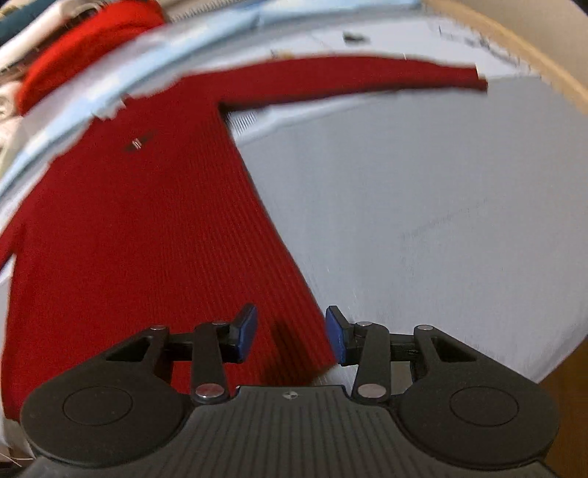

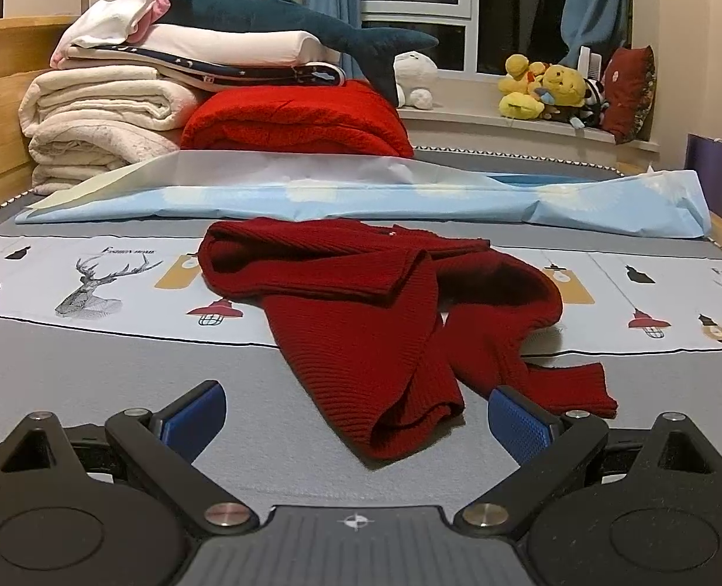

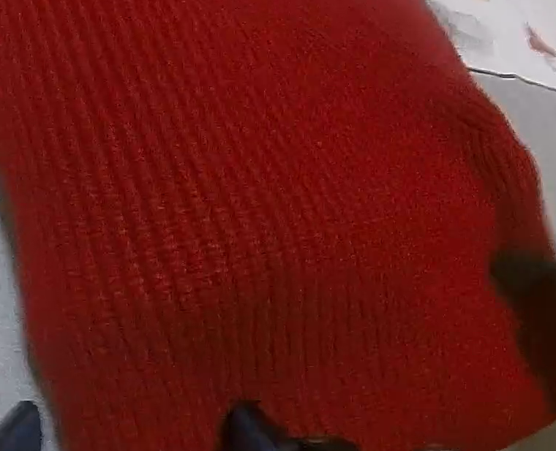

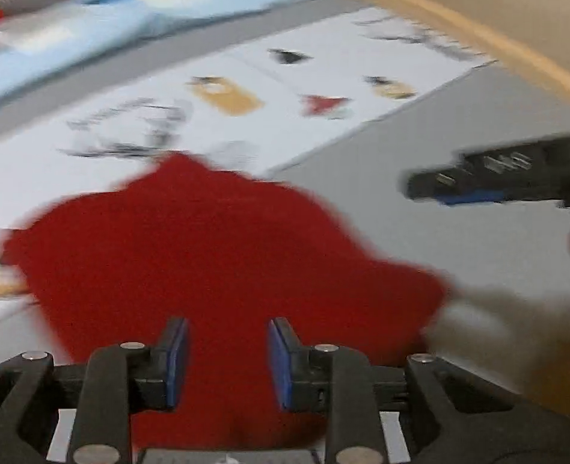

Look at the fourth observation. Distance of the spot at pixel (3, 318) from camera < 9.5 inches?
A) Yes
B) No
B) No
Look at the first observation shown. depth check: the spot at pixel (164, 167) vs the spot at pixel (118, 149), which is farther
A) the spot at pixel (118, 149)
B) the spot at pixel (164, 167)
A) the spot at pixel (118, 149)
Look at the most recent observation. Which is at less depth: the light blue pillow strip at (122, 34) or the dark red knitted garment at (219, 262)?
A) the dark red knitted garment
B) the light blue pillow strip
A) the dark red knitted garment
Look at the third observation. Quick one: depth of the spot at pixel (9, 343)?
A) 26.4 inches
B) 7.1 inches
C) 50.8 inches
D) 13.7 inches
B) 7.1 inches
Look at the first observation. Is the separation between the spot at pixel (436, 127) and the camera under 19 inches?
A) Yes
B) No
A) Yes
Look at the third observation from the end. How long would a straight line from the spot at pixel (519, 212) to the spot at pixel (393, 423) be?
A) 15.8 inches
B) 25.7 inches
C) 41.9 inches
B) 25.7 inches
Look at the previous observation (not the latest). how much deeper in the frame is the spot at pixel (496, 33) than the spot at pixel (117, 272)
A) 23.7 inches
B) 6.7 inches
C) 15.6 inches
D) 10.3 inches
C) 15.6 inches
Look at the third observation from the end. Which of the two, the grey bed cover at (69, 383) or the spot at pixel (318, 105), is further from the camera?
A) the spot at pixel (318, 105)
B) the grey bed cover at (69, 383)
A) the spot at pixel (318, 105)
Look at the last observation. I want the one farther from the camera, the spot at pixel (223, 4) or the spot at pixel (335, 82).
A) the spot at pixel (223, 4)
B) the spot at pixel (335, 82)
A) the spot at pixel (223, 4)
